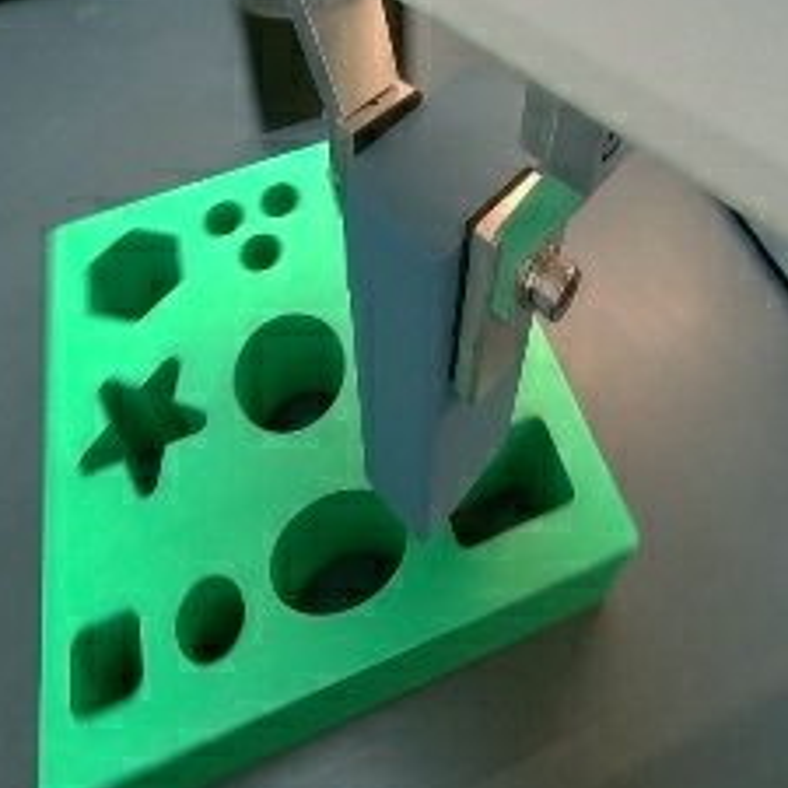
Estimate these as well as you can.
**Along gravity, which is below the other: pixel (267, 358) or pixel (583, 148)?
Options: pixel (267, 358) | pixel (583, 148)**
pixel (267, 358)

